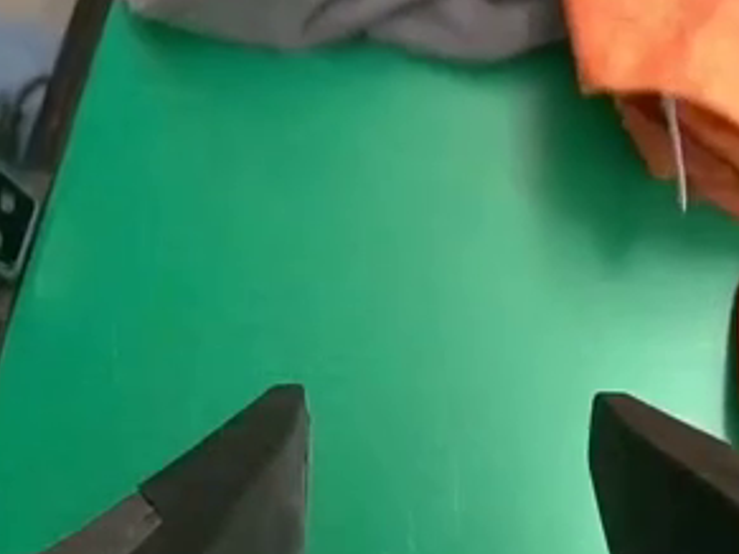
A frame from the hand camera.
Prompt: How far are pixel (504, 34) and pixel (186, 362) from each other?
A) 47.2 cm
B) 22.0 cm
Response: B

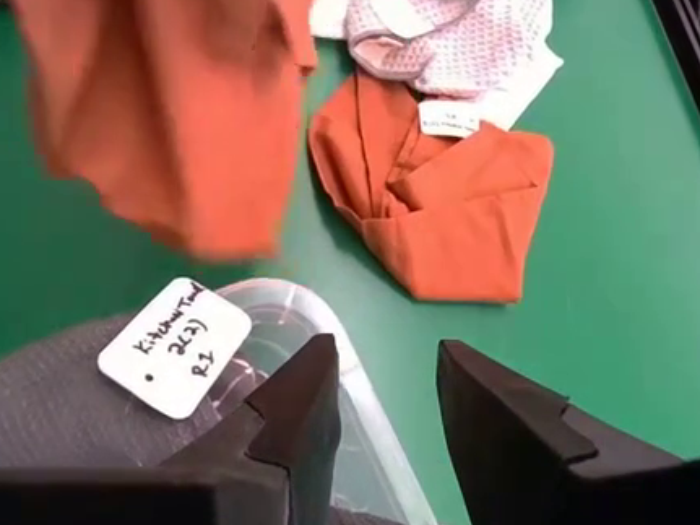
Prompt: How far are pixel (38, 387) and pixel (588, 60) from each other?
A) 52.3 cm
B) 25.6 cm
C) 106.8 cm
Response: A

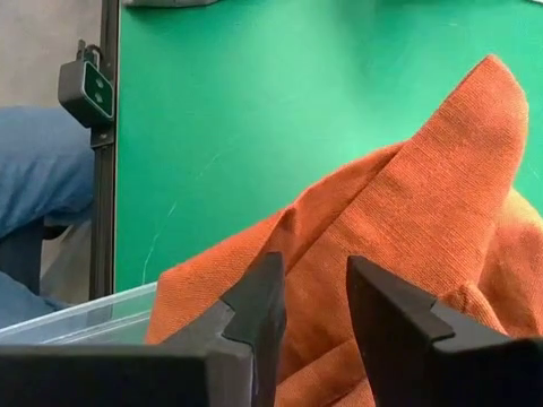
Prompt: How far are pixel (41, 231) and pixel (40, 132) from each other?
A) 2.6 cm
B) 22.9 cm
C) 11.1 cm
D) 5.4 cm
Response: B

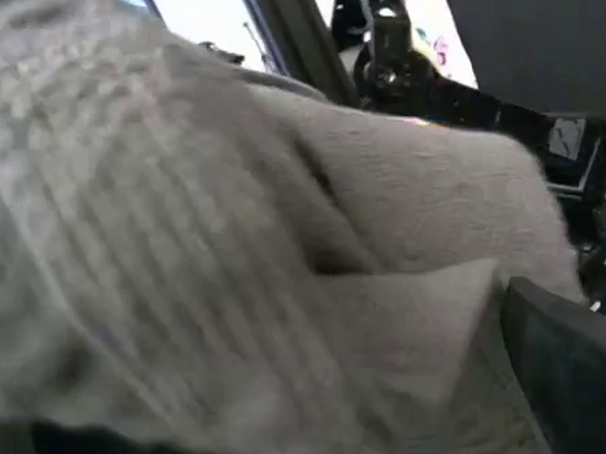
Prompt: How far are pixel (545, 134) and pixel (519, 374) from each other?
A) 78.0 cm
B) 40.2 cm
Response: B

